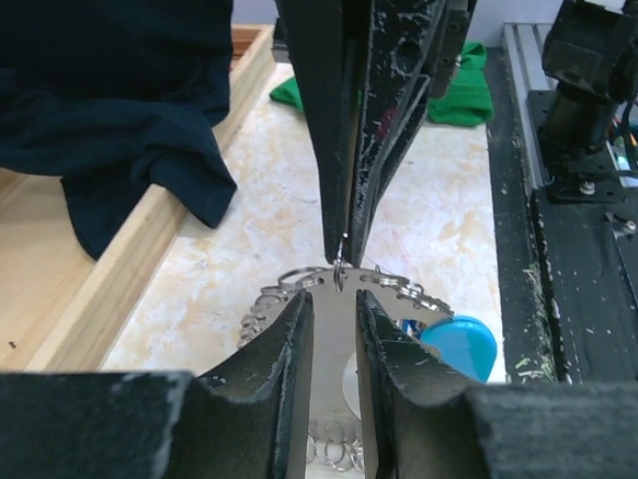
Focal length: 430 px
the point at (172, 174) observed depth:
402 mm
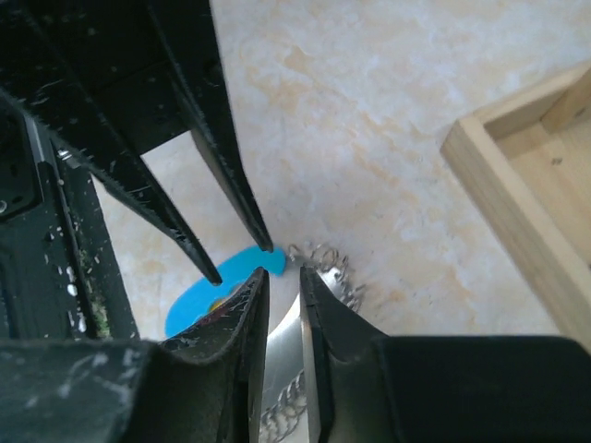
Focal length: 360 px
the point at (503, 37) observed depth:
366 mm
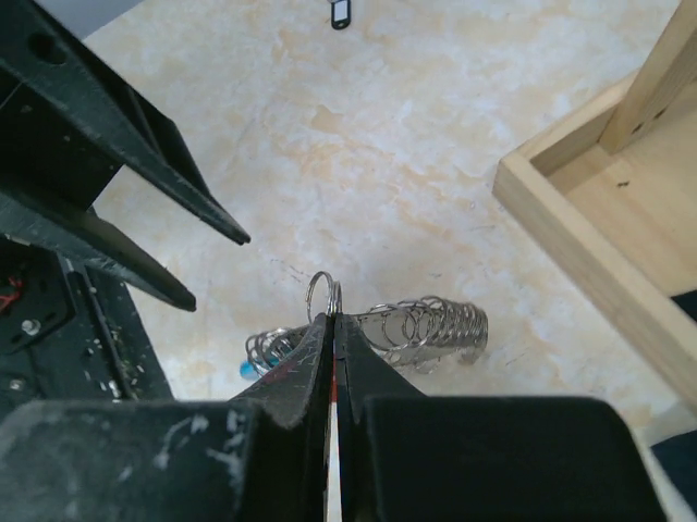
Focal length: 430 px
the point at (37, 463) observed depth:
31 mm
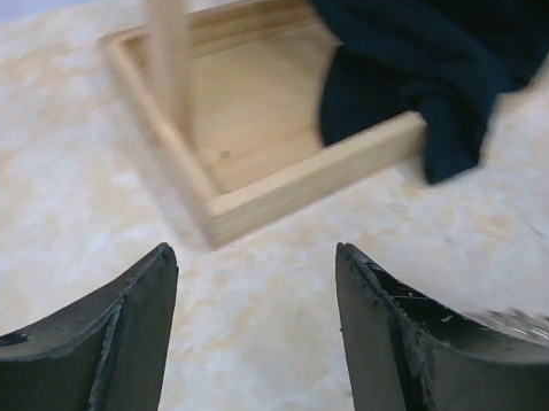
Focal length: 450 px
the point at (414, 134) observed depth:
404 mm
